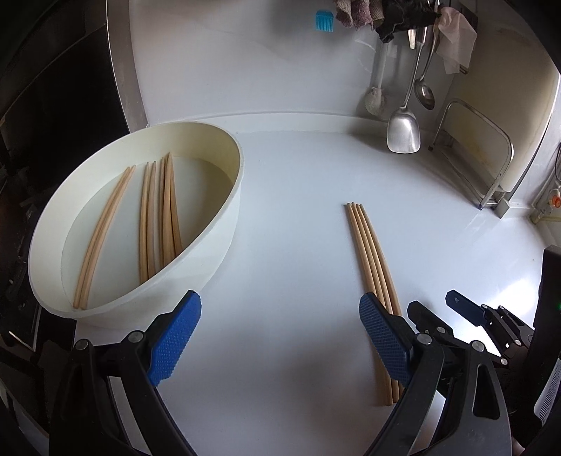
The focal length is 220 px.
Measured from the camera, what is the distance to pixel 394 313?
18.1 centimetres

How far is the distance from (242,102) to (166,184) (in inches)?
9.52

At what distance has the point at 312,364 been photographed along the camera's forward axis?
0.512 feet

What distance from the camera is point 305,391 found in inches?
5.52

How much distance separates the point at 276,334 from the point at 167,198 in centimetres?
18.9

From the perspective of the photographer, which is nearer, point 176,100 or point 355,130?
point 176,100

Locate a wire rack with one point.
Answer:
(491, 165)

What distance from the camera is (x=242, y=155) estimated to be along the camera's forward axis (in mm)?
194

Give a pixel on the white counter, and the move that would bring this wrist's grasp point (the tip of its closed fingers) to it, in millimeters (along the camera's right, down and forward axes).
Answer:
(298, 218), offset (22, -55, 128)

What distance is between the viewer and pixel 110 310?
0.318 feet

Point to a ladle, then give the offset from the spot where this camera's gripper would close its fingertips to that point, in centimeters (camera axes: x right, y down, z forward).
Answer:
[424, 91], offset (28.8, -32.0, 15.5)

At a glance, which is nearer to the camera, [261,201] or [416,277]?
[416,277]

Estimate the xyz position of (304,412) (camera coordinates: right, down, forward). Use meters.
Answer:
(0.019, 0.142, 0.129)

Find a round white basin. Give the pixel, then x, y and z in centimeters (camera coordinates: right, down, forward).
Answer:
(224, 225), at (-4.2, -0.7, 15.9)

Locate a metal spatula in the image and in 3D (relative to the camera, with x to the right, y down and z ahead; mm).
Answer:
(403, 130), at (240, -204, 335)

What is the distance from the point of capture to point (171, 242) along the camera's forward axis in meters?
0.19

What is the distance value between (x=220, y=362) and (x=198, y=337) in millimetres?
30

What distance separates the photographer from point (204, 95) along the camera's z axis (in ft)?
1.10

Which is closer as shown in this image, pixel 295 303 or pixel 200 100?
pixel 295 303

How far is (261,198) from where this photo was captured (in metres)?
0.28

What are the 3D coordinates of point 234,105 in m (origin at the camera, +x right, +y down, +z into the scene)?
(-0.092, -0.255, 0.362)

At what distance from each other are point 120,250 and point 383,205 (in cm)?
33.8
